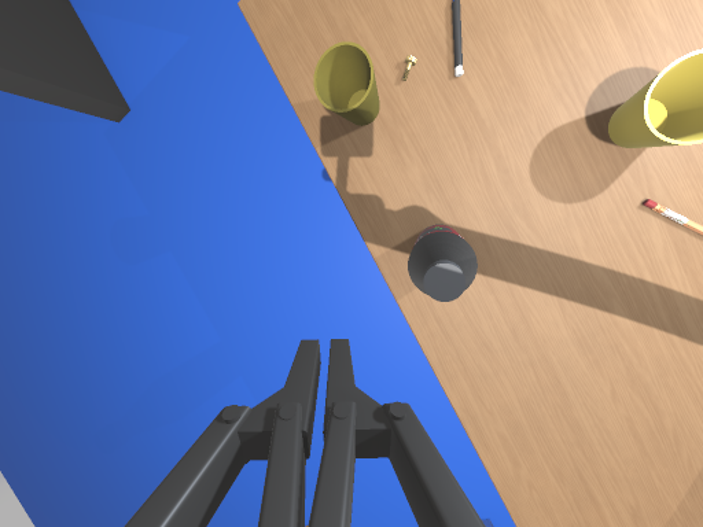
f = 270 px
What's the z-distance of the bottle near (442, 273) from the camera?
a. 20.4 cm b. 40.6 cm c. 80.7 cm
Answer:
a
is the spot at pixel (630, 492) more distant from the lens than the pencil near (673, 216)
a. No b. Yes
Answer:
b
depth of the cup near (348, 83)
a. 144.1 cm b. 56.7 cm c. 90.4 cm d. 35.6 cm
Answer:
d
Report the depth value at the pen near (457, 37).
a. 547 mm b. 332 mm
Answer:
b
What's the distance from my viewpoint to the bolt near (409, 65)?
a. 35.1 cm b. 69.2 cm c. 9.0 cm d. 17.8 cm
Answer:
a
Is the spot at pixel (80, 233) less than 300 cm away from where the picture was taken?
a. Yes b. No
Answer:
a
